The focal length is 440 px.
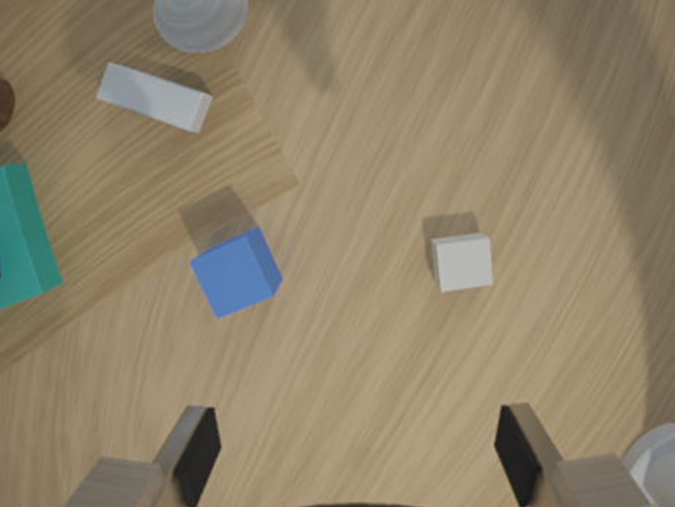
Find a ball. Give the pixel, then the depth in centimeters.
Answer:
(200,7), 20.6 centimeters

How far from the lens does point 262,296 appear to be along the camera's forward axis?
25.5 cm

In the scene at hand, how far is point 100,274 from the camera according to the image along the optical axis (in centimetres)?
29.5

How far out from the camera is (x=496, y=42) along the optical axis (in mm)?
256

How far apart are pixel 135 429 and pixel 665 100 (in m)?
0.498

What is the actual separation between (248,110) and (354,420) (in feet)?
0.761

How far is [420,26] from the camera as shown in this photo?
256 mm

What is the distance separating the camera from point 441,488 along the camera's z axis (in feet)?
1.074

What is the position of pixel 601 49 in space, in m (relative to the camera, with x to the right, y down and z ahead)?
(0.185, -0.148, 0.252)

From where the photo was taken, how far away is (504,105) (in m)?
0.264

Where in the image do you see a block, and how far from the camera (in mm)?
[238,273], 252 mm

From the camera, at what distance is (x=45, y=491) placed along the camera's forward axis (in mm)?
349

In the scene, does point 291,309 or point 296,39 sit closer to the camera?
point 296,39

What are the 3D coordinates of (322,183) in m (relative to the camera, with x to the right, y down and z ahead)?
(-0.010, -0.045, 0.279)

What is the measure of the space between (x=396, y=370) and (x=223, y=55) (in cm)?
24.5

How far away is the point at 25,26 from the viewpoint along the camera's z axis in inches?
10.04

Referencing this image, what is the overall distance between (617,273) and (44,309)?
0.450 meters
